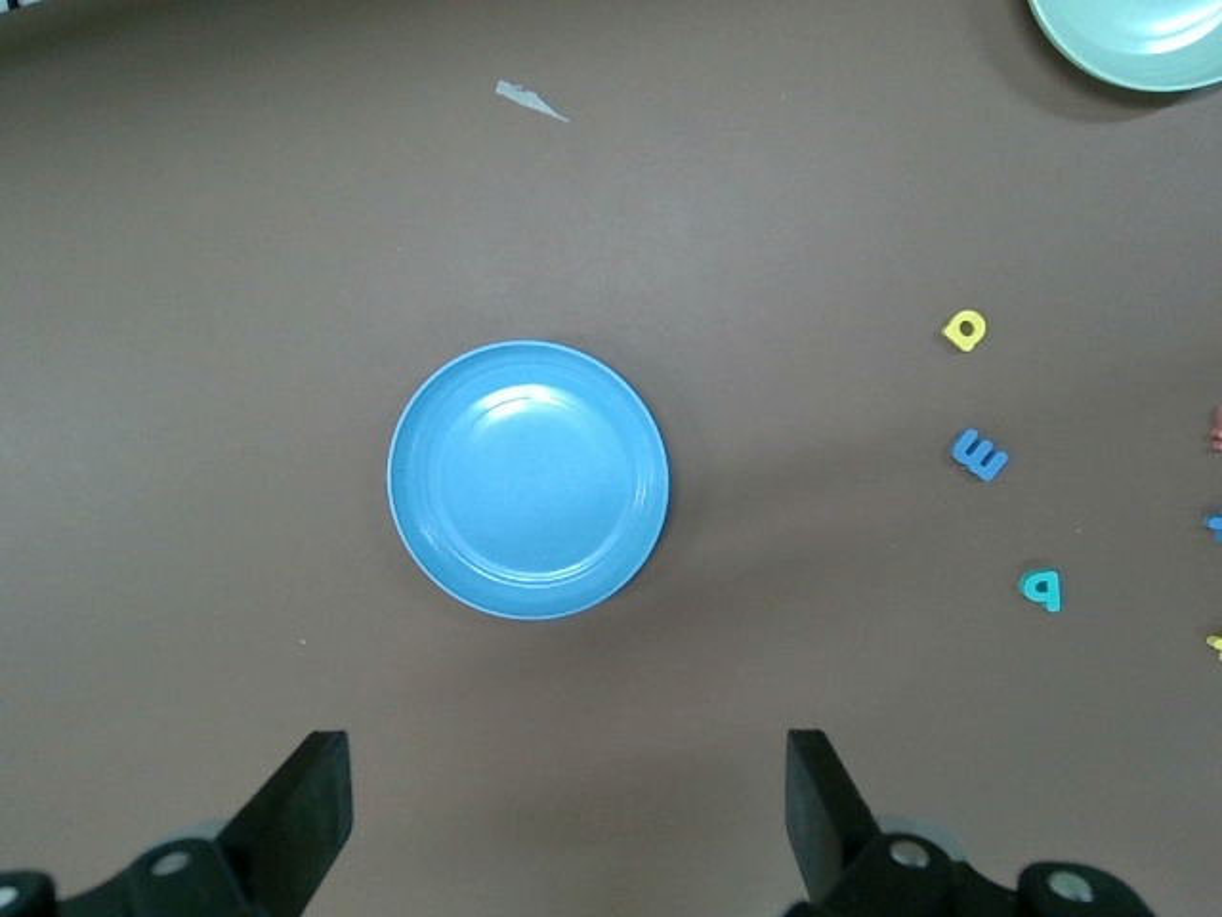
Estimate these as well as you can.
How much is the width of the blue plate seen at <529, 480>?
0.199 m
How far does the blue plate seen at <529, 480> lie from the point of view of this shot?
0.535 m
